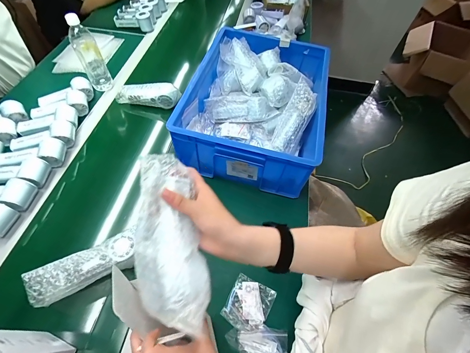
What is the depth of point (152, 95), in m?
0.776
